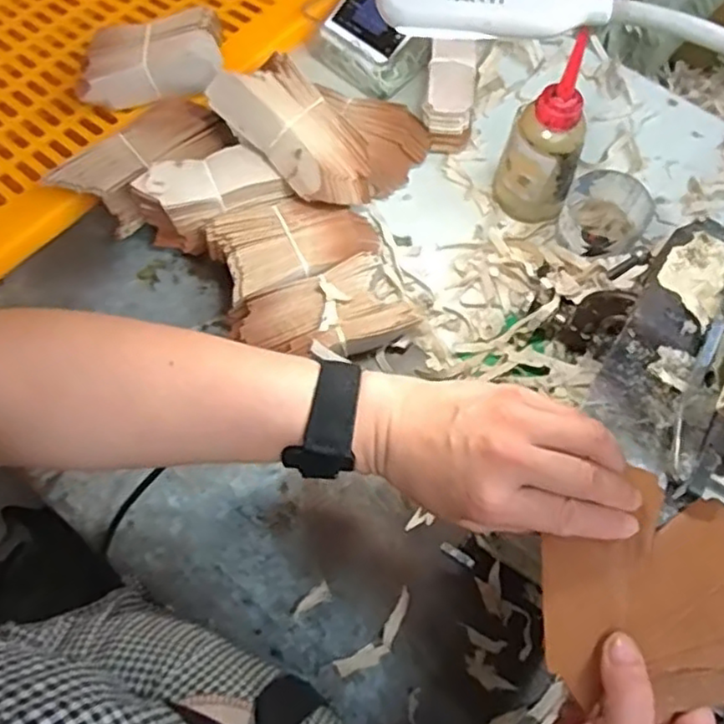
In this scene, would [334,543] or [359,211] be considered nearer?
[334,543]

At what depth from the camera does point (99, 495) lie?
0.494 m

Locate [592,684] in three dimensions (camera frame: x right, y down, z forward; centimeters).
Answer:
(10.6, 14.6, 29.9)

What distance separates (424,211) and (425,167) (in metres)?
0.043

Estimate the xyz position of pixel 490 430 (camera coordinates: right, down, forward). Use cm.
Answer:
(6.0, 3.1, 30.4)

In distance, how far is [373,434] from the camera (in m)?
0.334

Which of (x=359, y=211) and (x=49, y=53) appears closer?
(x=359, y=211)

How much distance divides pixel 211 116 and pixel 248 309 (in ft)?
0.529

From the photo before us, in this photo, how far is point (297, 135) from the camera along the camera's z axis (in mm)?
476

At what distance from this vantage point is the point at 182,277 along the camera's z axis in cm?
55.0

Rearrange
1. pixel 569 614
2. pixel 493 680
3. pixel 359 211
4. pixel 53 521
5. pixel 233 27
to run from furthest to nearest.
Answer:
pixel 53 521 > pixel 233 27 > pixel 359 211 > pixel 493 680 > pixel 569 614

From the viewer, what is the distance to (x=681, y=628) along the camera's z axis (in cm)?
30.8

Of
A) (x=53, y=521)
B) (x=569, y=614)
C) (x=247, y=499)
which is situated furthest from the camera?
(x=53, y=521)

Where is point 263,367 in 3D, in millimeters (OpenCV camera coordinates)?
(-47, 2, 337)

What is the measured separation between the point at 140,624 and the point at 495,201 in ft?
1.333

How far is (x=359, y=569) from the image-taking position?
471 millimetres

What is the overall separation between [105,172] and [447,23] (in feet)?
1.172

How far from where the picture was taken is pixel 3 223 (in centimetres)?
55.2

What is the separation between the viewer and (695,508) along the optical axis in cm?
33.3

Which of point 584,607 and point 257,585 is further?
point 257,585

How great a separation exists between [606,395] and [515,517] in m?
0.099

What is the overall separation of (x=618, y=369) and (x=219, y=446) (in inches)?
8.68

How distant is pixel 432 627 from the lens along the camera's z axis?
45.4cm
